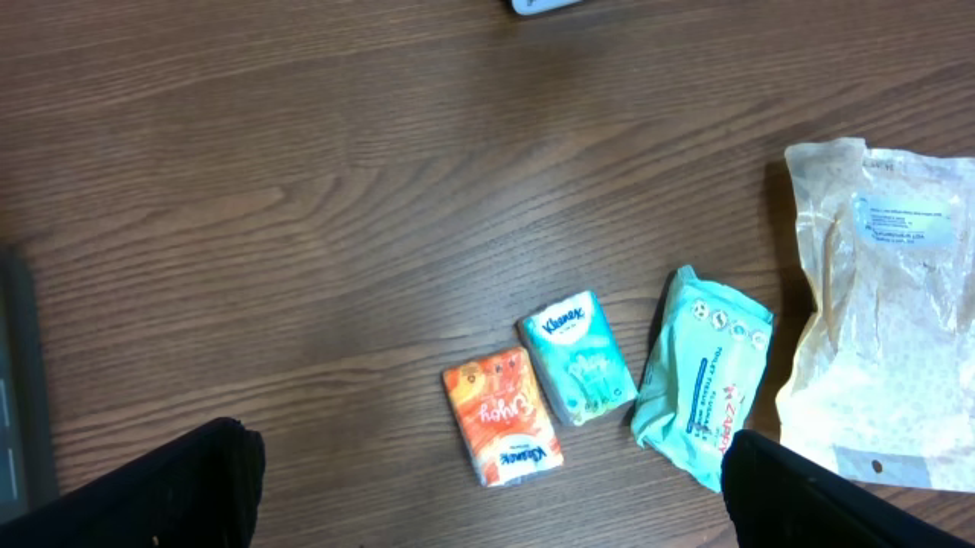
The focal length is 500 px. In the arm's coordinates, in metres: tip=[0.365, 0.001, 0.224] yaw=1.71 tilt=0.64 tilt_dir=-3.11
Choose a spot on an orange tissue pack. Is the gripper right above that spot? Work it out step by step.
Orange tissue pack: pixel (492, 385)
Going straight down, the gripper lands at: (459, 391)
Error right in the image ≈ 0.020 m
Error up in the image ≈ 0.004 m
Image right, in the arm's axes = (cos(yaw), sin(yaw)) = (cos(1.71), sin(1.71)) = (-0.139, 0.990)
Image up, in the arm's axes = (-sin(yaw), cos(yaw)) = (-0.990, -0.139)
Move = error right · image right + error up · image up = 0.020 · (-0.139, 0.990) + 0.004 · (-0.990, -0.139) = (-0.007, 0.019) m
Goal = tip + move = (0.365, 0.001) + (-0.007, 0.019) = (0.358, 0.020) m
Length of the move = √((-0.007)² + 0.019²) = 0.02025 m
Lined up (within 0.02 m)? 0.02025 ≥ 0.02, so no
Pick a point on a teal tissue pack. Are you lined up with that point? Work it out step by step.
Teal tissue pack: pixel (567, 334)
Going straight down, the gripper lands at: (459, 391)
Error right in the image ≈ 0.065 m
Error up in the image ≈ 0.035 m
Image right, in the arm's axes = (cos(yaw), sin(yaw)) = (cos(1.71), sin(1.71)) = (-0.139, 0.990)
Image up, in the arm's axes = (-sin(yaw), cos(yaw)) = (-0.990, -0.139)
Move = error right · image right + error up · image up = 0.065 · (-0.139, 0.990) + 0.035 · (-0.990, -0.139) = (-0.044, 0.059) m
Goal = tip + move = (0.365, 0.001) + (-0.044, 0.059) = (0.321, 0.060) m
Length of the move = √((-0.044)² + 0.059²) = 0.074 m
Lined up (within 0.02 m)? 0.074 ≥ 0.02, so no
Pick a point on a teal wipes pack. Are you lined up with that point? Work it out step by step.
Teal wipes pack: pixel (709, 356)
Going straight down, the gripper lands at: (459, 391)
Error right in the image ≈ 0.159 m
Error up in the image ≈ 0.023 m
Image right, in the arm's axes = (cos(yaw), sin(yaw)) = (cos(1.71), sin(1.71)) = (-0.139, 0.990)
Image up, in the arm's axes = (-sin(yaw), cos(yaw)) = (-0.990, -0.139)
Move = error right · image right + error up · image up = 0.159 · (-0.139, 0.990) + 0.023 · (-0.990, -0.139) = (-0.045, 0.154) m
Goal = tip + move = (0.365, 0.001) + (-0.045, 0.154) = (0.320, 0.155) m
Length of the move = √((-0.045)² + 0.154²) = 0.160 m
Lined up (within 0.02 m)? 0.160 ≥ 0.02, so no
